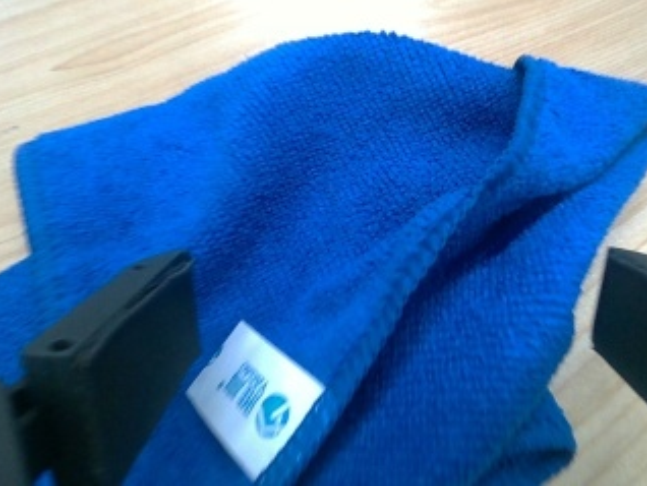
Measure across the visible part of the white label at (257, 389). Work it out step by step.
True size ≈ 1.9 cm
Edges: (218, 439), (285, 354)
Apparent size = sqrt((285 - 218)^2 + (439 - 354)^2) = 108 px
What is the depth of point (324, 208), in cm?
10.9
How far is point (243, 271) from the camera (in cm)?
10.4
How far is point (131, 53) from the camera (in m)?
0.184
